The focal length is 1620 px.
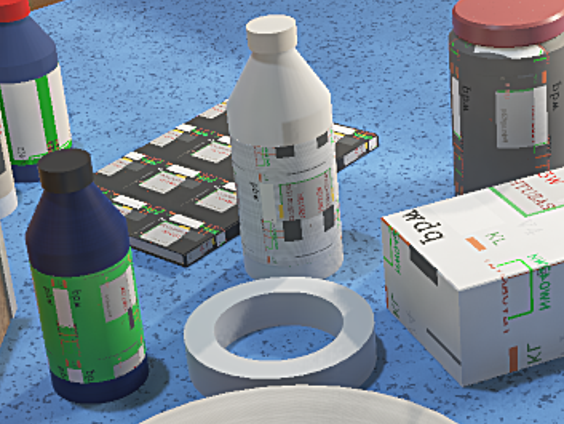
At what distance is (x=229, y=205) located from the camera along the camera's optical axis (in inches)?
43.94

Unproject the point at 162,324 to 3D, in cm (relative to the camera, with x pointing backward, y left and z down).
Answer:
(-100.5, 7.4, 7.0)

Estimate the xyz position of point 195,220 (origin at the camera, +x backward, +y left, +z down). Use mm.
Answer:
(-1102, 59, 5)

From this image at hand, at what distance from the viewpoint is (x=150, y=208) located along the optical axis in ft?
3.682

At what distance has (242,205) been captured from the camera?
102.4 centimetres

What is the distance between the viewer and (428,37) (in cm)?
137.6

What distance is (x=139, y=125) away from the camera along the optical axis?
50.12 inches

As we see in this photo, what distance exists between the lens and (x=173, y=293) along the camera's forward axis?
3.403 feet

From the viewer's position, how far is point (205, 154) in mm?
1192

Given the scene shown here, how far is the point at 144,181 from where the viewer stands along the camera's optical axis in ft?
3.809

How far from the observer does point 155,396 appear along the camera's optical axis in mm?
935

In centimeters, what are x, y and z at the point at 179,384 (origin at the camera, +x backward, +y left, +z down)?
(-94.3, 6.0, 10.1)
